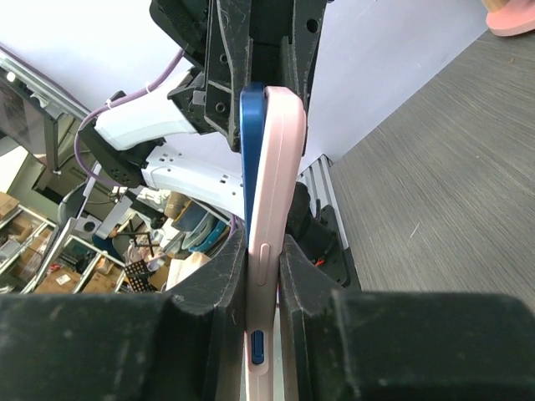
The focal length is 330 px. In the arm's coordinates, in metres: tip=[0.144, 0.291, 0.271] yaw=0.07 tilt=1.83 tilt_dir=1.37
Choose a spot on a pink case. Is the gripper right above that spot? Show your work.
Pink case: pixel (285, 131)
Going straight down, the gripper lands: below the picture
Gap right in the picture ≈ 0.047 m
Gap up in the picture ≈ -0.025 m (measured parallel to the ground, though from here the point appears above the landing spot)
Picture right, in the arm's axes = (cos(yaw), sin(yaw)) = (cos(0.07), sin(0.07)) = (0.998, 0.070)
Picture up, in the arm's axes = (-sin(yaw), cos(yaw)) = (-0.070, 0.998)
Move = gap right × picture right + gap up × picture up = 0.047 × (0.998, 0.070) + (-0.025) × (-0.070, 0.998) = (0.049, -0.022) m
New position = tip + move = (0.144, 0.291) + (0.049, -0.022) = (0.193, 0.269) m
Length of the move = √(0.049² + (-0.022)²) = 0.054 m
Lined up (within 0.02 m)? 0.054 ≥ 0.02, so no
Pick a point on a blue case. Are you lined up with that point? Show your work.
Blue case: pixel (252, 98)
Going straight down, the gripper lands: below the picture
Gap right in the picture ≈ 0.045 m
Gap up in the picture ≈ -0.014 m (measured parallel to the ground, though from here the point appears above the landing spot)
Picture right, in the arm's axes = (cos(yaw), sin(yaw)) = (cos(0.07), sin(0.07)) = (0.998, 0.070)
Picture up, in the arm's axes = (-sin(yaw), cos(yaw)) = (-0.070, 0.998)
Move = gap right × picture right + gap up × picture up = 0.045 × (0.998, 0.070) + (-0.014) × (-0.070, 0.998) = (0.046, -0.011) m
New position = tip + move = (0.144, 0.291) + (0.046, -0.011) = (0.190, 0.280) m
Length of the move = √(0.046² + (-0.011)²) = 0.047 m
Lined up (within 0.02 m)? 0.047 ≥ 0.02, so no
